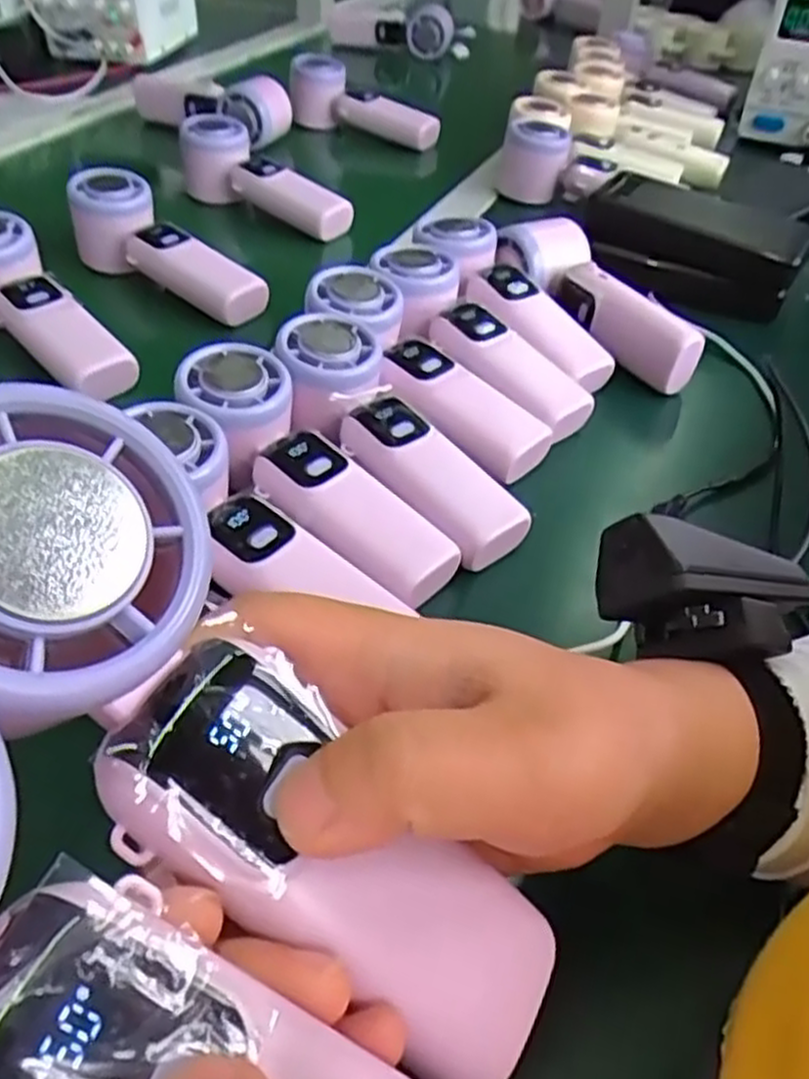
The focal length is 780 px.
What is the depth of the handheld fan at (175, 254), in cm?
55.5
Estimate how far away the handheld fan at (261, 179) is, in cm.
66.9
